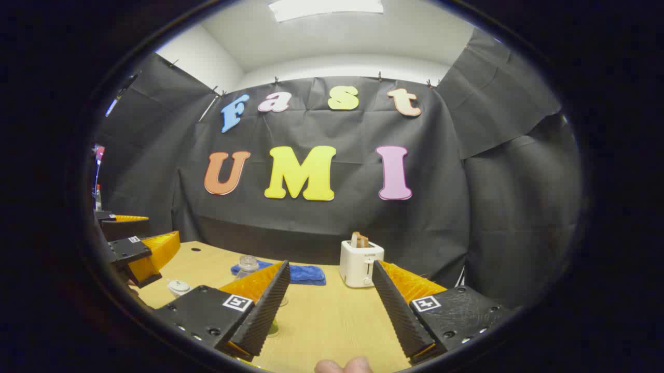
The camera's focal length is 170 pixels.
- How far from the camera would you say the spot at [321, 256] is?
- About 0.719m.
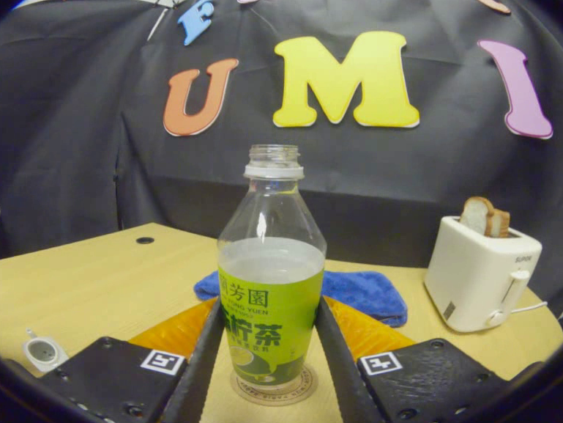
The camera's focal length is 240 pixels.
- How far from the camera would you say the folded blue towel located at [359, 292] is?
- About 0.348m.
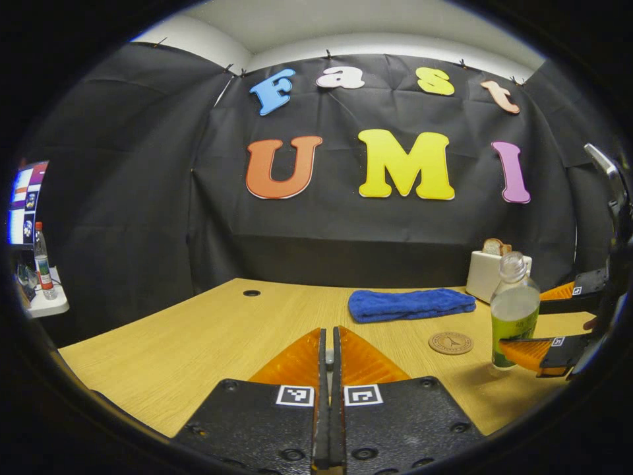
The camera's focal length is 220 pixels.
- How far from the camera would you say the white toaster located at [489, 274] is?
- About 0.410m.
